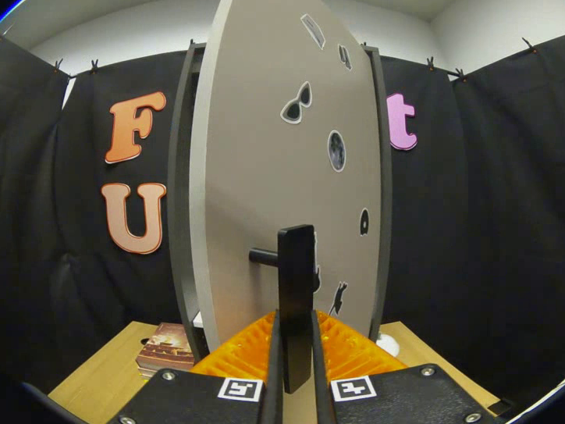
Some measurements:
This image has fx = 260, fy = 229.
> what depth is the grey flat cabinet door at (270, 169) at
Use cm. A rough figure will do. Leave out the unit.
15
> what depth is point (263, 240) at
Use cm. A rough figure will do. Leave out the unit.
15
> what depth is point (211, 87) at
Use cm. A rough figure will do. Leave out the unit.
11
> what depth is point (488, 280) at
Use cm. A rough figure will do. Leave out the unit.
64
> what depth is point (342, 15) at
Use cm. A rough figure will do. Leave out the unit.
125
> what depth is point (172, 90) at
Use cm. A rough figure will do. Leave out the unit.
80
